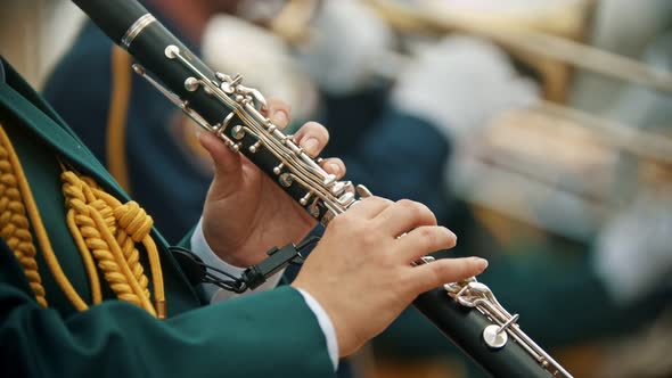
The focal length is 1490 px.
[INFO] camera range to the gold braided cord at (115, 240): 1.17 metres
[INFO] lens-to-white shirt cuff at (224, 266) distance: 1.31 metres
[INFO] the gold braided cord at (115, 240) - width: 0.06 metres
